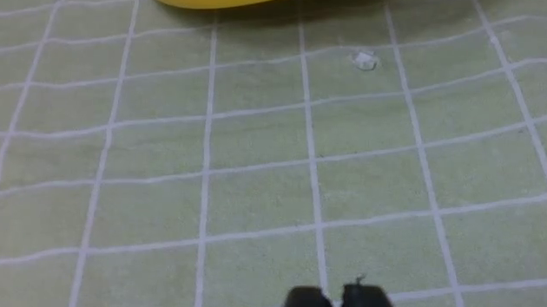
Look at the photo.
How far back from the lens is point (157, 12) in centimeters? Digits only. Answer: 44.4
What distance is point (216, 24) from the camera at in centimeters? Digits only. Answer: 42.7
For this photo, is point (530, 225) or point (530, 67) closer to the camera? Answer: point (530, 225)
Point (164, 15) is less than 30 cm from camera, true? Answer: no
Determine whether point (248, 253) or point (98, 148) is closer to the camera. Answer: point (248, 253)
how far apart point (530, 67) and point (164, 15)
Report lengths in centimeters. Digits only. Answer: 20.2
